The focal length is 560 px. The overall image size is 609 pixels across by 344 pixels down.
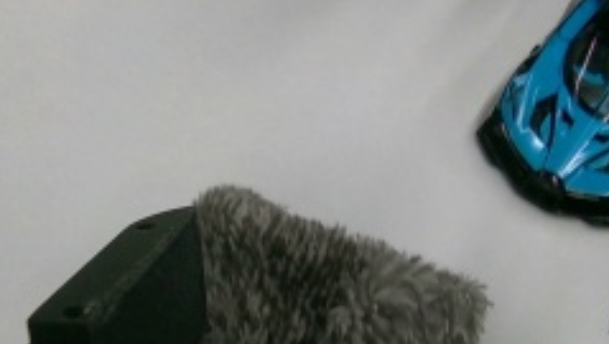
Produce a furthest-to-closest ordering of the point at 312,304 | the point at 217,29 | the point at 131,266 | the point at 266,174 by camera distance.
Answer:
the point at 217,29 > the point at 266,174 > the point at 312,304 > the point at 131,266

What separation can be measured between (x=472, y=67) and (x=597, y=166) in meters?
0.075

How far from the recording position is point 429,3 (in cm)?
26.4

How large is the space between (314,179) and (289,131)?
2.5 cm

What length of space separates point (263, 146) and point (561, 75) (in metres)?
0.117

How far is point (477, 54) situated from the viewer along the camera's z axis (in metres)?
0.243

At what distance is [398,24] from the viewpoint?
0.836ft

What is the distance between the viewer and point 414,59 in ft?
0.794

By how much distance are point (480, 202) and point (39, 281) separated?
0.499 ft

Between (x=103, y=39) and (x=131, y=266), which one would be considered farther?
(x=103, y=39)

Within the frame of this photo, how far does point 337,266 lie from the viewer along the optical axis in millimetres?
135

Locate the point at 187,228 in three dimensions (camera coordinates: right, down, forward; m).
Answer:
(-0.019, 0.009, 0.094)

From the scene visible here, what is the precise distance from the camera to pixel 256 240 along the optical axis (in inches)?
5.13

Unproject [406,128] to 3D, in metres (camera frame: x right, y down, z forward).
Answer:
(0.041, -0.017, 0.220)

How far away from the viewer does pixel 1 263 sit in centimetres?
18.8

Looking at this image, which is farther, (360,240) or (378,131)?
(378,131)

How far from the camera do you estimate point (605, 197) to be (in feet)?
0.598

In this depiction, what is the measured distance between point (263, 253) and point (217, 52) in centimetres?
13.7

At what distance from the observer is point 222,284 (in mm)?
131

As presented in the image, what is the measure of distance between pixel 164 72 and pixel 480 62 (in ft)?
0.443

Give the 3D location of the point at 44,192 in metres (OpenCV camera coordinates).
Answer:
(-0.090, 0.008, 0.204)

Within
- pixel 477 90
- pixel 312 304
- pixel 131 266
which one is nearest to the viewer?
pixel 131 266

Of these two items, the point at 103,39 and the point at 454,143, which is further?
the point at 103,39
